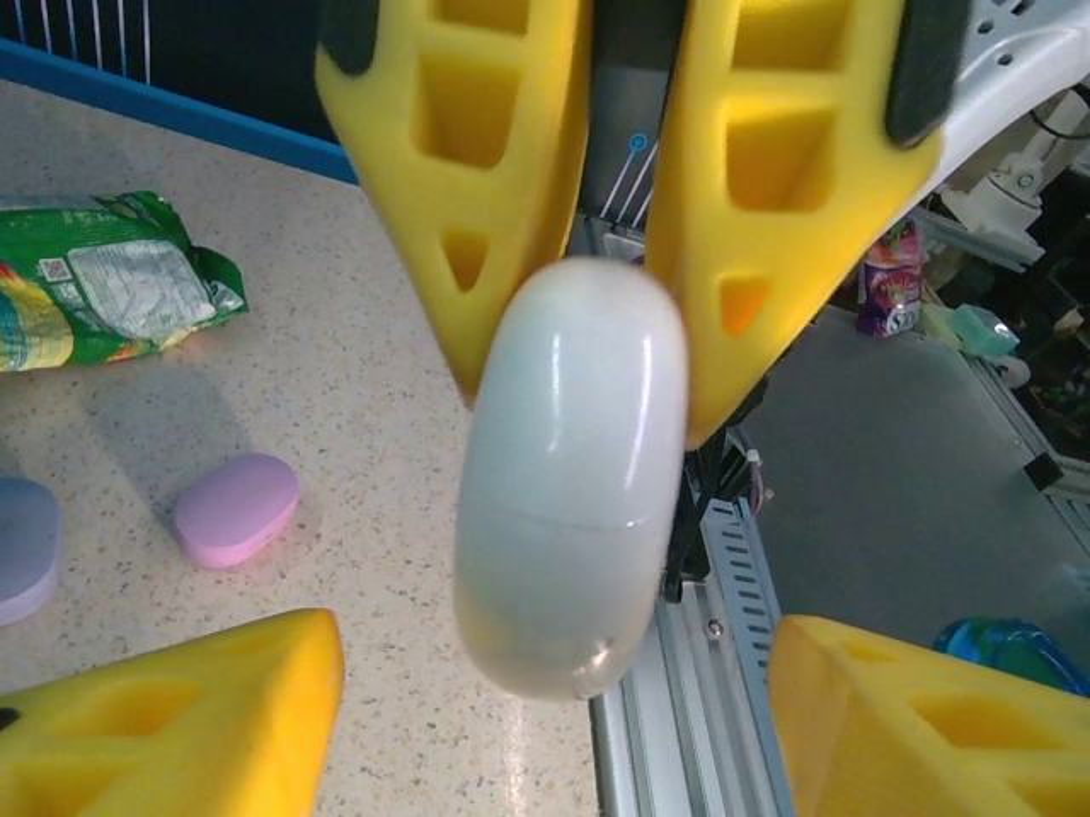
- the green packet at 111,298/the case at 571,477 closer to camera: case
